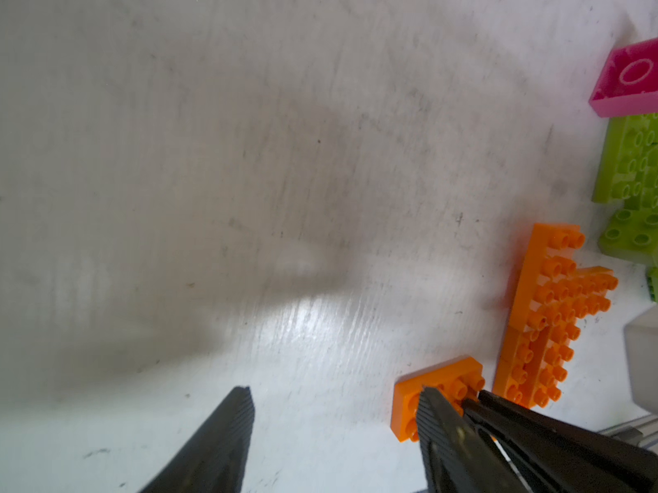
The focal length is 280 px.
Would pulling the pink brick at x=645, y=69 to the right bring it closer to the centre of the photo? no
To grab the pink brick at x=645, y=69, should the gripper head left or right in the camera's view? right
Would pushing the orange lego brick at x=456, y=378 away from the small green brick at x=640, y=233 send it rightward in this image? no
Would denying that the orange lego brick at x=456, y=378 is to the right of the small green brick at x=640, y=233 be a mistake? no
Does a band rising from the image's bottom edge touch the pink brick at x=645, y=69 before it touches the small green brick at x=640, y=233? no
